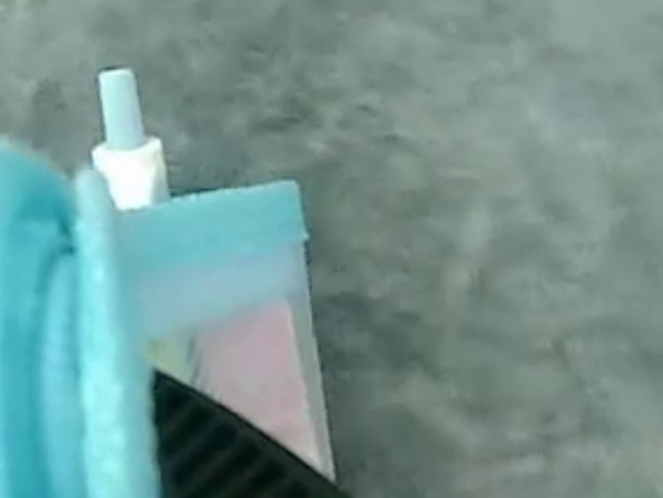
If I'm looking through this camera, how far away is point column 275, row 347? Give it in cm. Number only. 16.4
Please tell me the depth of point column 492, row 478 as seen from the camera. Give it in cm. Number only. 18.8
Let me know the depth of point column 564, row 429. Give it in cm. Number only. 19.2
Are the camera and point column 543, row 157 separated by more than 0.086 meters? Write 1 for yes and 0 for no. 1
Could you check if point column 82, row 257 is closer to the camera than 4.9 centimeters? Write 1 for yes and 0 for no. 0
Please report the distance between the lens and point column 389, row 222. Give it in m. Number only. 0.183
